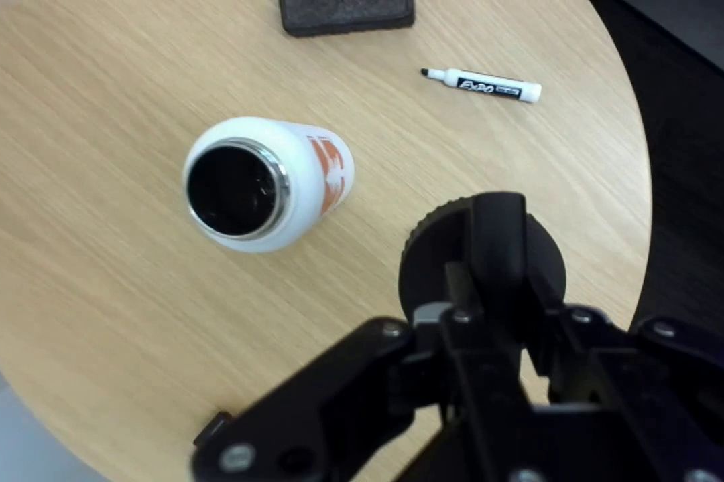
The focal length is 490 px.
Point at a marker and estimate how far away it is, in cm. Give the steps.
Location: (489, 86)
Opposite edges: (422, 73), (540, 94)
Apparent size = sqrt((540 - 422)^2 + (94 - 73)^2) = 120 px
Physical size: about 11.7 cm
Depth = focal length * physical size / apparent size = 490 * 11.7 / 120 = 47.8 cm
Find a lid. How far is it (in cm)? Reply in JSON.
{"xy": [432, 260], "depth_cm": 19.4}
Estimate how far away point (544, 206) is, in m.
0.518
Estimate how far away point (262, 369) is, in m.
0.564
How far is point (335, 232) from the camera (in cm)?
52.9
